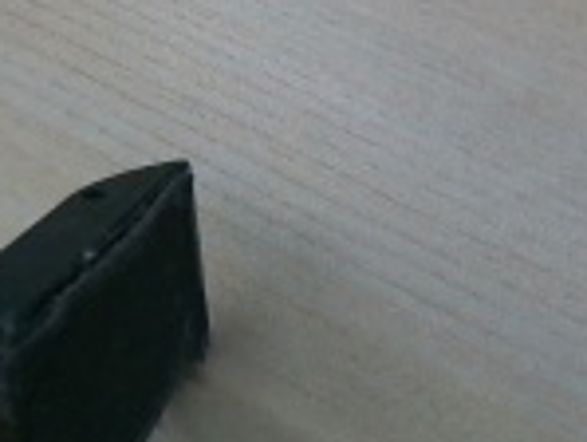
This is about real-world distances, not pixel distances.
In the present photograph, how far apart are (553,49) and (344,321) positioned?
0.155 ft

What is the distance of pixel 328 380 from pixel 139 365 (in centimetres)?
2.8

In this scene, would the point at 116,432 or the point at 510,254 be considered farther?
the point at 510,254

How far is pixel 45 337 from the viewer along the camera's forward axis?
0.068m

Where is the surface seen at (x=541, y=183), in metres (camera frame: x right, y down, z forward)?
(0.032, -0.005, 0.107)

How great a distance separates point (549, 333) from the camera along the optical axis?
100 mm

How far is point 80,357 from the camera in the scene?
0.073 m

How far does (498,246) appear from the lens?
105mm

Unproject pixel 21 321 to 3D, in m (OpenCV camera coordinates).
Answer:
(-0.019, 0.007, 0.068)

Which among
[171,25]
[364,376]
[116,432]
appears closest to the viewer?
[116,432]

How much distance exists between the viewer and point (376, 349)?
4.08 inches

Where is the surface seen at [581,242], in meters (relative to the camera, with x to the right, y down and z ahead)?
(0.036, 0.003, 0.103)

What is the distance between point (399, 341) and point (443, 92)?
3.5 centimetres

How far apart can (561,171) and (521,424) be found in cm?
3.3

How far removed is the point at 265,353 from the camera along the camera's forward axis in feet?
0.350

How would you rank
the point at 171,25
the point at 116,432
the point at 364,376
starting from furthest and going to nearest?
the point at 171,25 > the point at 364,376 > the point at 116,432

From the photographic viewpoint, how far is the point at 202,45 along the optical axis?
0.126 metres

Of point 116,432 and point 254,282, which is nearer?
point 116,432

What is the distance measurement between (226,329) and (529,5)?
61 mm

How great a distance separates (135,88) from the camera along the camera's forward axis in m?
0.125

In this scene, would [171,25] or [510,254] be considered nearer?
[510,254]

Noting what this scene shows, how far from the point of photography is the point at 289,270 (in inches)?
4.33
